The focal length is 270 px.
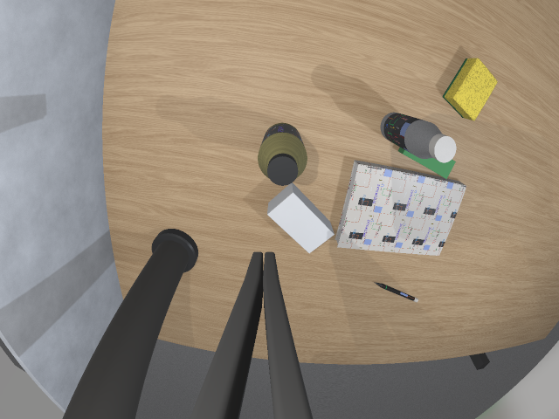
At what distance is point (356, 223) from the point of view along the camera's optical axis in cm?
43.4

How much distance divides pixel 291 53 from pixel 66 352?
1.988 ft

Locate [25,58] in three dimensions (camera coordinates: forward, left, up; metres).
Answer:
(0.177, 0.287, 0.171)

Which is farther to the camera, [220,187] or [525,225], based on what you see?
[525,225]

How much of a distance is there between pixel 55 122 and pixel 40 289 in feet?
0.769

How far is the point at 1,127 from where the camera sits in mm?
173

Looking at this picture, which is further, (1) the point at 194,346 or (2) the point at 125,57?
(1) the point at 194,346

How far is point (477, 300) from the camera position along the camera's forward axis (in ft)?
1.845

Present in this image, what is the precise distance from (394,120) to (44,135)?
1.565 feet

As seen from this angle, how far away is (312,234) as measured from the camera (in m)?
0.419

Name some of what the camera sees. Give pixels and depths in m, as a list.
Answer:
- sponge (470, 88): 0.320 m
- bottle (282, 147): 0.278 m
- block (300, 218): 0.408 m
- book (397, 209): 0.423 m
- pen (396, 291): 0.523 m

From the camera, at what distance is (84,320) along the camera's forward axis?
386 millimetres

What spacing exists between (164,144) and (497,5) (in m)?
0.647

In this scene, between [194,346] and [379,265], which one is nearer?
[379,265]

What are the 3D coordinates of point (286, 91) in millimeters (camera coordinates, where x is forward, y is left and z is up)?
(370, -11, 172)

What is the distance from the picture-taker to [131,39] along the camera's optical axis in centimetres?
32.7

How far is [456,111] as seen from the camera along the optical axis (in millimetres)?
369

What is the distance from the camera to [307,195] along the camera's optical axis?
1.447 ft
